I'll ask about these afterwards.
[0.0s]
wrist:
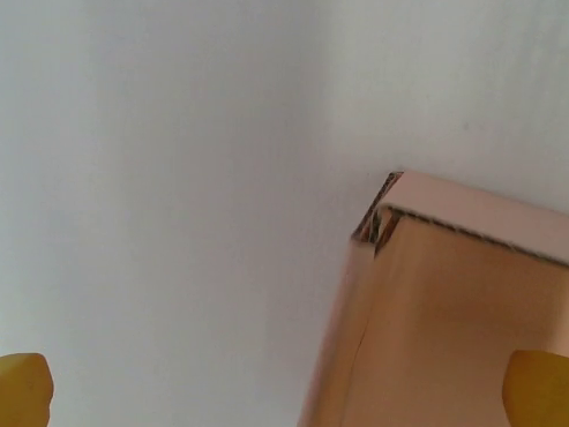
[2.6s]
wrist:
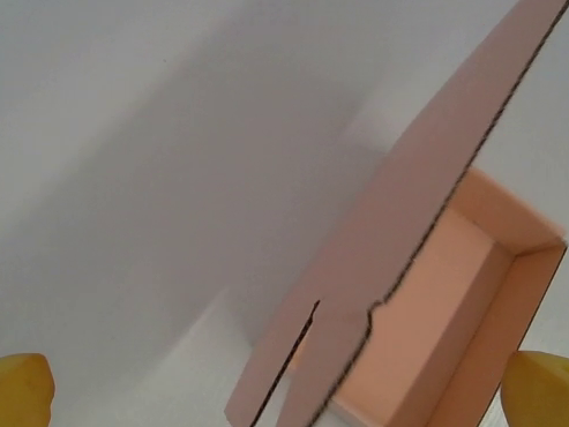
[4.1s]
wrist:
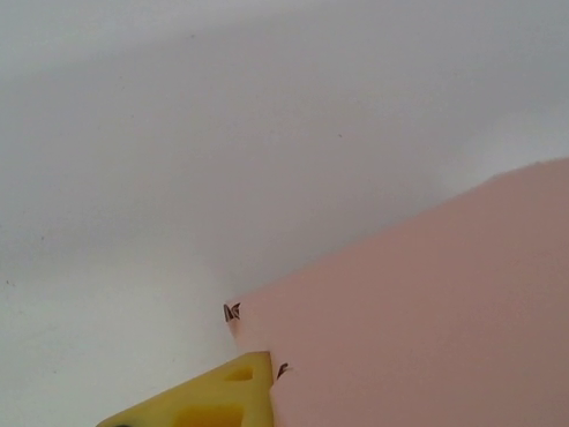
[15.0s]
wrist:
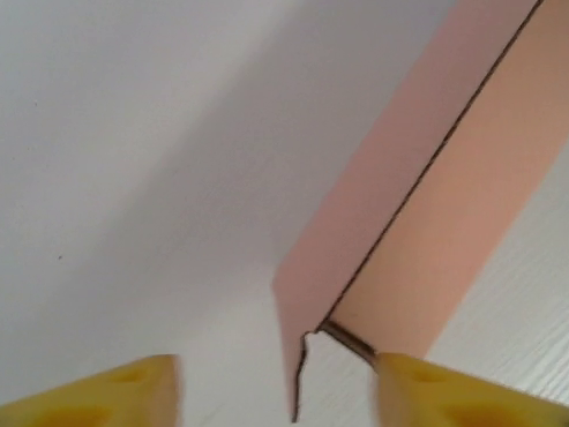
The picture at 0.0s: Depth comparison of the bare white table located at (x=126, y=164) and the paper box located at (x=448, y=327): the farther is the bare white table.
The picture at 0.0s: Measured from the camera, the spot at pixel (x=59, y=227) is 19.8 centimeters away.
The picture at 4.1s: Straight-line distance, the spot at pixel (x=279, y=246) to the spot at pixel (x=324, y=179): 5.1 centimeters.
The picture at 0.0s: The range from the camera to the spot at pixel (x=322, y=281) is 14.6 centimeters.
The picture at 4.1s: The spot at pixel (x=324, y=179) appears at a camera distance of 27.4 centimeters.
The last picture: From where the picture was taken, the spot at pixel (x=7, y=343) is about 23.8 centimeters away.
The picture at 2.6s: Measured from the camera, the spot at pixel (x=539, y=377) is 8.4 centimeters away.
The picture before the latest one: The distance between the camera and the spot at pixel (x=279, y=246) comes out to 25.6 centimeters.
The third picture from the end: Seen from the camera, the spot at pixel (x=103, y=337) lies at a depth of 23.2 centimeters.
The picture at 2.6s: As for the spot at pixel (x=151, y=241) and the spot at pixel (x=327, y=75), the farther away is the spot at pixel (x=327, y=75).
